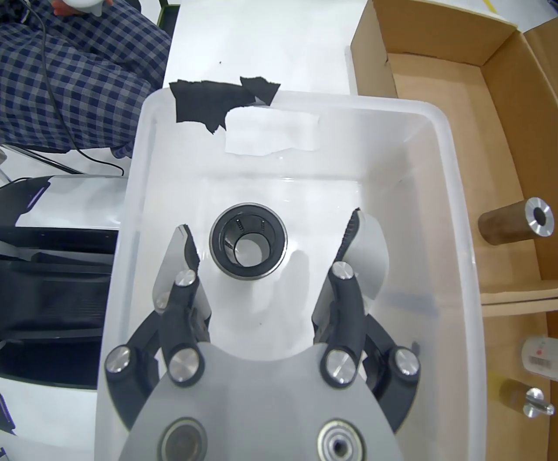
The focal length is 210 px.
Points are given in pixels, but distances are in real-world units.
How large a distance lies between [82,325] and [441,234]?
2.184 ft

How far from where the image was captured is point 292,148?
0.176 meters

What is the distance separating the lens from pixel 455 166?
121 millimetres

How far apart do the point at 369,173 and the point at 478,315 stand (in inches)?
5.70

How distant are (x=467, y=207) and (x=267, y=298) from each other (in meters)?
0.244

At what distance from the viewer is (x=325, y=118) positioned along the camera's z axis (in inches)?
5.54

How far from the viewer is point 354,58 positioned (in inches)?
10.04

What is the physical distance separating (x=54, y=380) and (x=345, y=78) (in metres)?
0.718

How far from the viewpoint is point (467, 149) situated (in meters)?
0.236

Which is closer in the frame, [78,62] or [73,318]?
[78,62]

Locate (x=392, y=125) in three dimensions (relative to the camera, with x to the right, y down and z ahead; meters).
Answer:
(0.088, -0.070, 0.144)

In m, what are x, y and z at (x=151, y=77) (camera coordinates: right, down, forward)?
(-0.220, -0.271, 0.372)

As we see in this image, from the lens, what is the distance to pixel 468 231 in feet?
0.367

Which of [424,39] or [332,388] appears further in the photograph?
[424,39]

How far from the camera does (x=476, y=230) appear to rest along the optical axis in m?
0.213

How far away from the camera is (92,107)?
312 millimetres

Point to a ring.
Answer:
[247, 240]
